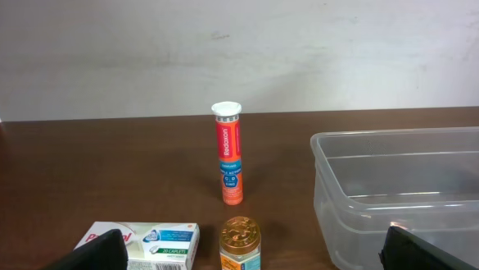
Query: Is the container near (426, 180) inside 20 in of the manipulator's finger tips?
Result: Yes
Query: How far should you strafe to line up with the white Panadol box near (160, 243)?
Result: 3.8 in to the left
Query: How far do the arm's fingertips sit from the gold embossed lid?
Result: 6.2 in
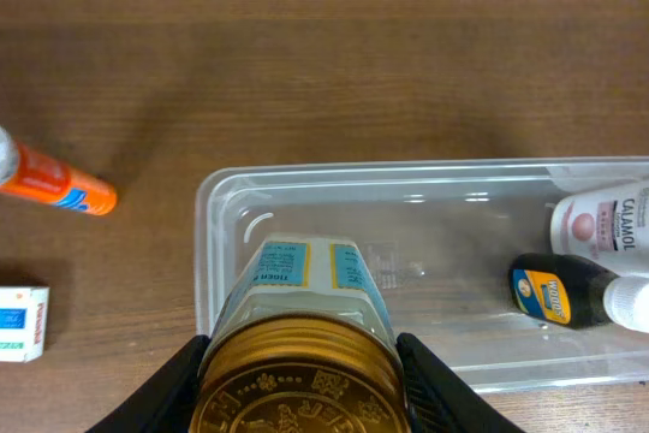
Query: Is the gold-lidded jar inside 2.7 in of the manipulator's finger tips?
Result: Yes
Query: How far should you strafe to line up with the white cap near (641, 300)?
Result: 7.3 in to the right
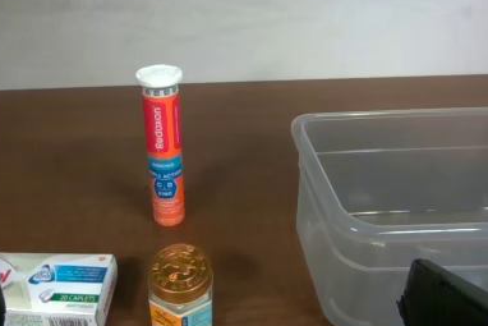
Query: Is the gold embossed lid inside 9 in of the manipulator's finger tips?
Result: Yes
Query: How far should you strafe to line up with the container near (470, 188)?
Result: 8.9 in to the right
